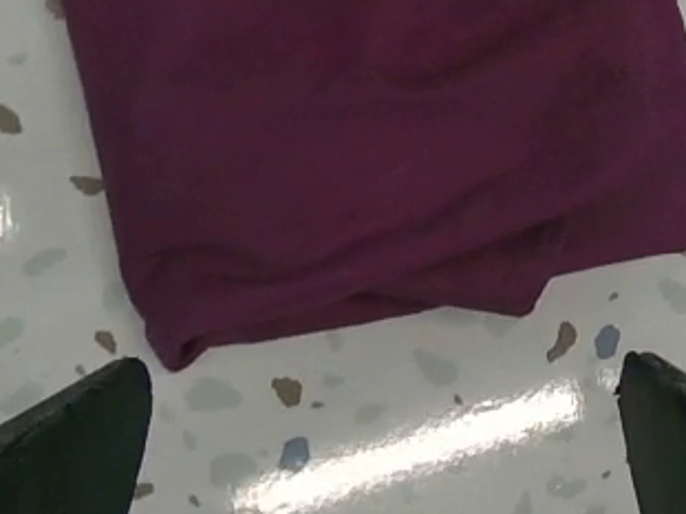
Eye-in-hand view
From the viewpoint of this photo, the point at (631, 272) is 378 mm away.
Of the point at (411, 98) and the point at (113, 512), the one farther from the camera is the point at (411, 98).
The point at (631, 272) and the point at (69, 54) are 252 mm apart.
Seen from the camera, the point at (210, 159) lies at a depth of 307 mm.
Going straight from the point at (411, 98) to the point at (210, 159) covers 80 mm.
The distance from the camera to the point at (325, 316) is 343 mm.
